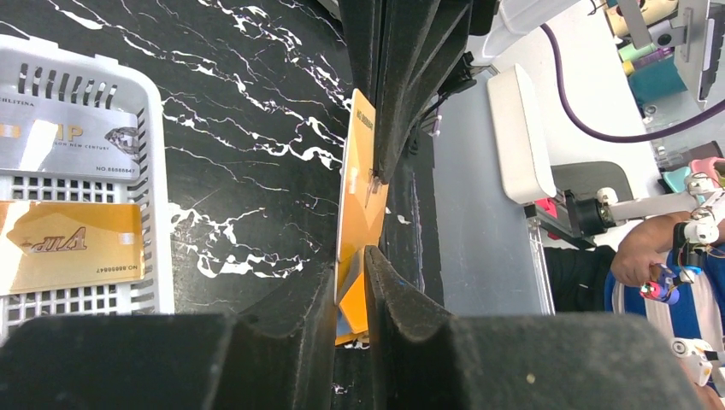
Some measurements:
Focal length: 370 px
Are the camera and the spot at (193,269) separated by more than 10 cm? Answer in JSON. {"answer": true}
Are the camera and the spot at (38,181) separated by more than 50 cm? Answer in JSON. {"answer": false}
Are the camera and the spot at (31,316) separated by more than 14 cm? Answer in JSON. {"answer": true}
